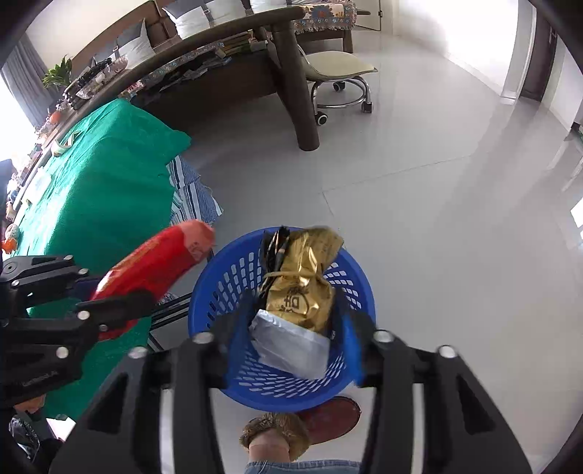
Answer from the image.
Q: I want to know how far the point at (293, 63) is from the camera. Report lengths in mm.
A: 455 mm.
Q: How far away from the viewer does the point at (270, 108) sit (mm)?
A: 878 mm.
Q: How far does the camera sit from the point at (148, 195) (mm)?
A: 195 mm.
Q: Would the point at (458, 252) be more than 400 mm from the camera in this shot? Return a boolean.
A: True
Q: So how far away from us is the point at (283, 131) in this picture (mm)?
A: 790 mm.
